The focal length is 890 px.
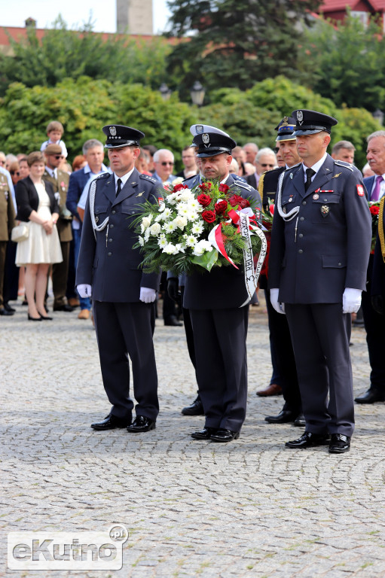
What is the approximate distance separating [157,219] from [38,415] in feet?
6.80

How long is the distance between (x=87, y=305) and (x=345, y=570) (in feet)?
29.1

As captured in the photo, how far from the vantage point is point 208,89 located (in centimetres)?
4012

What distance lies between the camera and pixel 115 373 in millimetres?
6852

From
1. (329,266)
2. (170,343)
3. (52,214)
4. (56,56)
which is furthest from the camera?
(56,56)

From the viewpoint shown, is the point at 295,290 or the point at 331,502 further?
the point at 295,290

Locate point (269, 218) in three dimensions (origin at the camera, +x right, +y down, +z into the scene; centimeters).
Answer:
(62, -57, 711)

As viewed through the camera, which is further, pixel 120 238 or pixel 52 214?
pixel 52 214

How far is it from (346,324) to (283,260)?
637mm

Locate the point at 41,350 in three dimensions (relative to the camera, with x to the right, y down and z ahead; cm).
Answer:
(-172, 70, 1012)

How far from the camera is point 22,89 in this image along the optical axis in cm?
1914

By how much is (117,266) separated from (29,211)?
5.90 m

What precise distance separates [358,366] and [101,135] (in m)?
10.7

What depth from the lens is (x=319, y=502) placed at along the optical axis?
4945 mm

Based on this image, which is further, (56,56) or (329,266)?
(56,56)

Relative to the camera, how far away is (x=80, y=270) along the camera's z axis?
692 cm

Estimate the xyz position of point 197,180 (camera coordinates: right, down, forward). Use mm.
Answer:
(40, -824, 6707)

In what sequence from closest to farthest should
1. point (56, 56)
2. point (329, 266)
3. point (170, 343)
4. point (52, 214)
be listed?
point (329, 266) → point (170, 343) → point (52, 214) → point (56, 56)

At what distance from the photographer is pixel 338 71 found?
4284 centimetres

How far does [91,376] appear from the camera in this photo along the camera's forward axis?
28.5 feet

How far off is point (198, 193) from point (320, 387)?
5.34 ft

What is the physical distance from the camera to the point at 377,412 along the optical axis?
7352mm

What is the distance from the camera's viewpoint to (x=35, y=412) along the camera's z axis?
23.9ft
